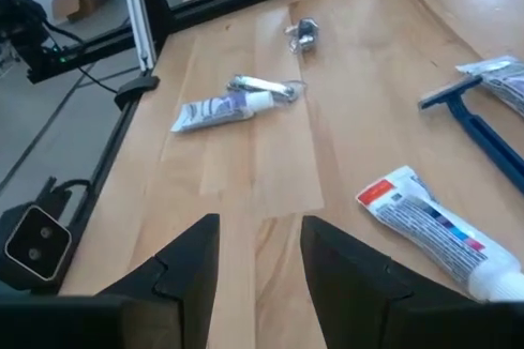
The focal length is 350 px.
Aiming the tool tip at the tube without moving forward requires 3.4 in to the right and 1.2 in down.
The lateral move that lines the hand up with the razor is 5.6 in to the right.
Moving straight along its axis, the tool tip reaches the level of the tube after 1.9 in.
